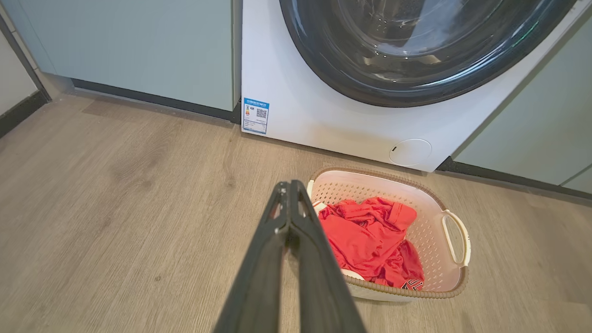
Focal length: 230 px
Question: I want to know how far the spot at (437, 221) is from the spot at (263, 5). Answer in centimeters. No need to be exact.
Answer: Roughly 55 cm

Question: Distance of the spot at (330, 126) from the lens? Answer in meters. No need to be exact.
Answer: Roughly 0.63 m

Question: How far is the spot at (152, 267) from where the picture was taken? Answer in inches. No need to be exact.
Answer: Roughly 18 in

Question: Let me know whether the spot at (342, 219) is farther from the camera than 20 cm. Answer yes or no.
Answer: Yes

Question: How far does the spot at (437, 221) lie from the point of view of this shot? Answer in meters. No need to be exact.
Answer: Roughly 0.48 m

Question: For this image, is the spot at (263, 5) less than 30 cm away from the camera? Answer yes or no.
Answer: No

